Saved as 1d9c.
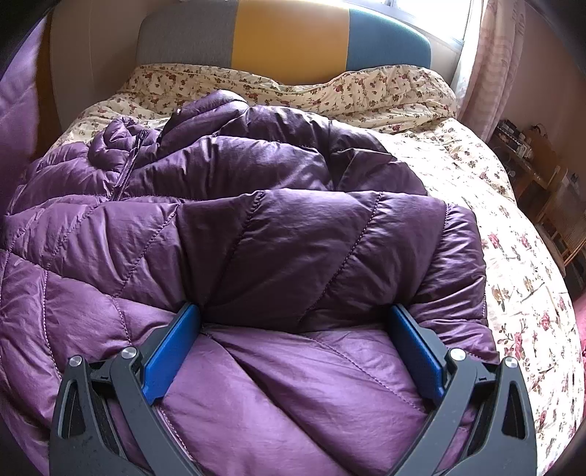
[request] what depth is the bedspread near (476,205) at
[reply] About 19.7 cm
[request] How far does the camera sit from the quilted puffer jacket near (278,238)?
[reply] About 9.2 cm
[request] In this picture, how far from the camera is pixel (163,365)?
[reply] About 6.1 cm
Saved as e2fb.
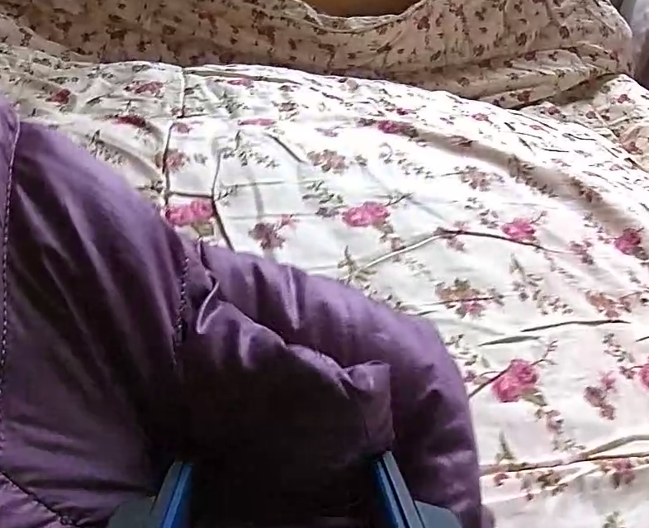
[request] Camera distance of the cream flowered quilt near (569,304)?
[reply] About 25.7 cm
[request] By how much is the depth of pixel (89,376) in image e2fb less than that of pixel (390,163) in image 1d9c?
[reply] 4.5 cm
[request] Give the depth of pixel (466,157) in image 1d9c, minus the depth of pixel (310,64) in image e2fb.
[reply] -30.9 cm
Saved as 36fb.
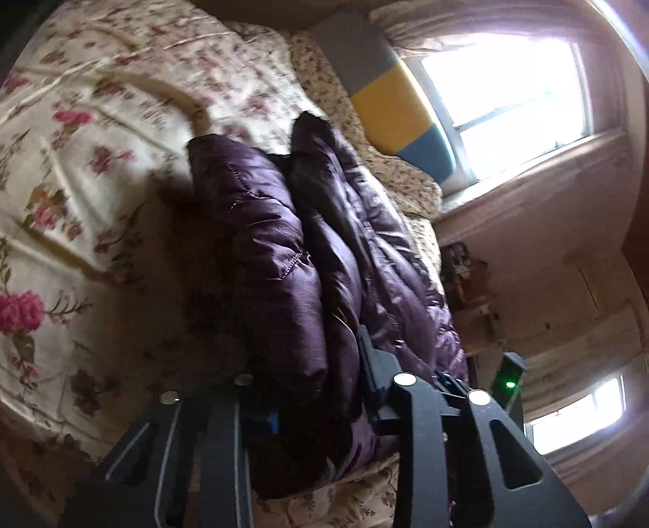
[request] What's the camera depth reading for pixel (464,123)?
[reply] About 122.3 cm
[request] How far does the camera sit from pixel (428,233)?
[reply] About 124.6 cm
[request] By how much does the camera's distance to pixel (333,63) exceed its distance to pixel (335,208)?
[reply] About 61.6 cm
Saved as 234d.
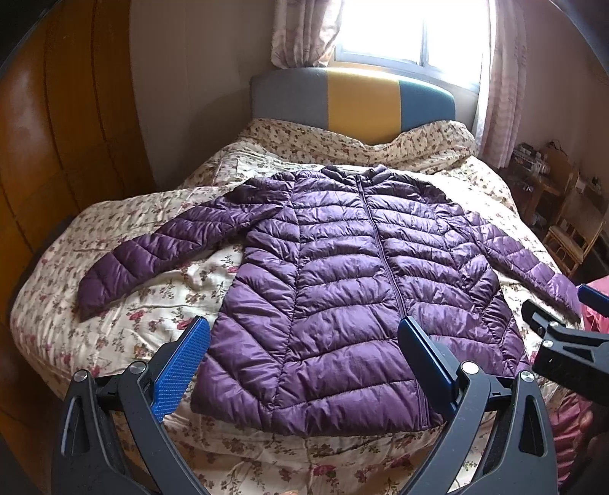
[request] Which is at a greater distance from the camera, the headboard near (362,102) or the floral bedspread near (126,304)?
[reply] The headboard
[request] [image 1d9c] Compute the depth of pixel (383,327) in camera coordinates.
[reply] About 9.9 cm
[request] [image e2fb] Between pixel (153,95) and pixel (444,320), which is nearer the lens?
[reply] Pixel (444,320)
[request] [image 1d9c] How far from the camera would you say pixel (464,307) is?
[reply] About 8.5 cm
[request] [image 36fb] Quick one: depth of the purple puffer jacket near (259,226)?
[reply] About 10.0 cm
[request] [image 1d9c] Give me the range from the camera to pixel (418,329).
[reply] About 7.8 cm
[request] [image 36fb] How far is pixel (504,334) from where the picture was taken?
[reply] About 229.1 cm
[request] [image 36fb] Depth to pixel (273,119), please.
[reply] About 31.5 cm
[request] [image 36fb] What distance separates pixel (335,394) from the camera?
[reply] About 9.0 cm
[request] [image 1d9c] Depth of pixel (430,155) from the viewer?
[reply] About 38.3 cm
